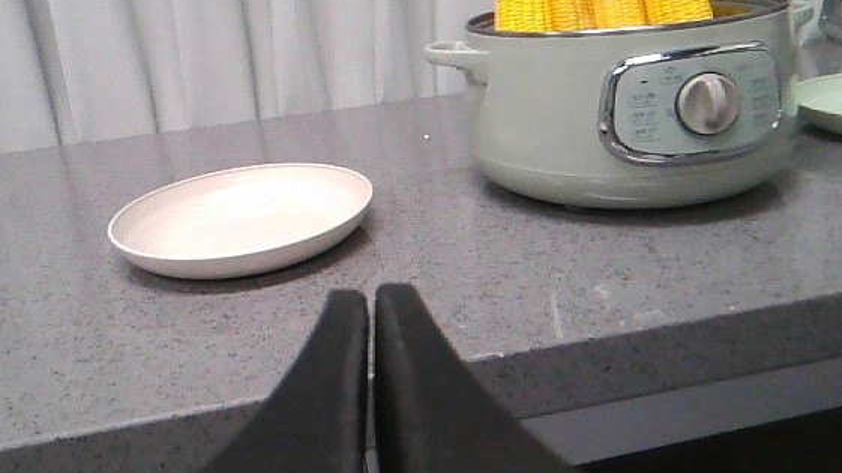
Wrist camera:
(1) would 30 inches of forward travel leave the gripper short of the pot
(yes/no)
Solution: No.
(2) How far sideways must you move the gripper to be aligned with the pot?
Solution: Right 7.7 inches.
